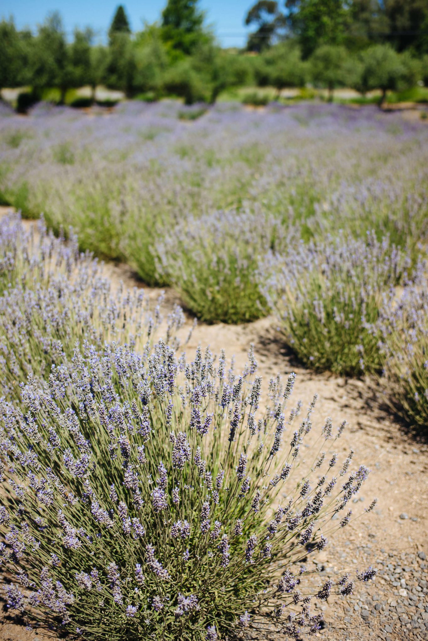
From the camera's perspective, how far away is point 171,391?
5.24ft

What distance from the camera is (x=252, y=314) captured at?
12.8 feet

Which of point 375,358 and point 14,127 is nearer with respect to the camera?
point 375,358

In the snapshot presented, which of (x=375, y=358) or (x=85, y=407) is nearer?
(x=85, y=407)

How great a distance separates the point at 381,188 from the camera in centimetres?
510

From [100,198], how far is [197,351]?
4.61m

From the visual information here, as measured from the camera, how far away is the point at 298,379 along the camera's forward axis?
3080 millimetres

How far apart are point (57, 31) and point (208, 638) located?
3357cm

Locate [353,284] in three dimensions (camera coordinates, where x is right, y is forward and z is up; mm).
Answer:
(1152, 3320, 299)

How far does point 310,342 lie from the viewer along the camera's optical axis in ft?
10.4

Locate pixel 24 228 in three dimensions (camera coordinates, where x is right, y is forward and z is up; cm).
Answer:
(-238, 505, 115)

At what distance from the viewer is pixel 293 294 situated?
11.3 feet

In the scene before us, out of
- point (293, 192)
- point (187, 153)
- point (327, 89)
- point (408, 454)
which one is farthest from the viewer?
point (327, 89)

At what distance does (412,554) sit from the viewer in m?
1.84

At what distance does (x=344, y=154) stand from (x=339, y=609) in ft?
26.0

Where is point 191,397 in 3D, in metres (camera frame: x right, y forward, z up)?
(-0.08, 1.51, -0.29)

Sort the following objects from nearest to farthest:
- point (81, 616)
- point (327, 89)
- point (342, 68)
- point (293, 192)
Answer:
1. point (81, 616)
2. point (293, 192)
3. point (342, 68)
4. point (327, 89)

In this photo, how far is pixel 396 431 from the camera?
258 cm

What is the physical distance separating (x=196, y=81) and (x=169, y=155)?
77.7 feet

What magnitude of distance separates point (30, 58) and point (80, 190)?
25.2m

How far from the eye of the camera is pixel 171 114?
20156 mm

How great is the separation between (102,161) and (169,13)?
48156 millimetres

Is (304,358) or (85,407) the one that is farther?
(304,358)
